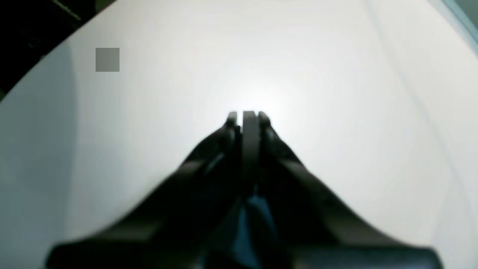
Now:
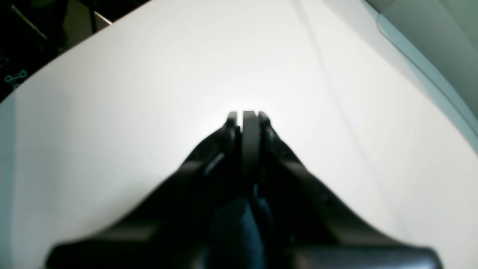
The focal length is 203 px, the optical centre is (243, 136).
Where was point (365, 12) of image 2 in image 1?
out of view
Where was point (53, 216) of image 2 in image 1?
[117, 156]
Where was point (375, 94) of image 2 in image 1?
[426, 43]
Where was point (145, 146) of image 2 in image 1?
[193, 94]
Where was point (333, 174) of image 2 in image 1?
[384, 125]
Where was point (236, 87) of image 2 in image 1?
[277, 36]
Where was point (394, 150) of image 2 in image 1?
[450, 102]
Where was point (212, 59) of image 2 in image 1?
[250, 9]
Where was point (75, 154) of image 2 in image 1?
[130, 100]
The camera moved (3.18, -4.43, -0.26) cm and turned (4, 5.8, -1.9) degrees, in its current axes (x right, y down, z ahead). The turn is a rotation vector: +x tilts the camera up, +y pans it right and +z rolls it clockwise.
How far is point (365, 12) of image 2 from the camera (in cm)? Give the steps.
In image 1: out of view, so can't triangulate
Estimated depth ≈ 48.6 cm
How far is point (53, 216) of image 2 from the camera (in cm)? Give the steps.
In image 1: (117, 156)
Lens distortion: small
Corrected for the turn = (117, 156) rotated by (-4, -5.8, 1.9) degrees = (84, 168)
Parallax in y = 168 - 216 = -48 px
Pixels from centre = 168 - 136 = 32 px
Depth = (focal length × move down - pixels from centre × move ahead) / parallax = (203 × (-4.43) - 32 × (-0.26)) / (-48) = (-899.29 - (-8.32)) / (-48) = -890.97 / (-48) = 18.6 cm
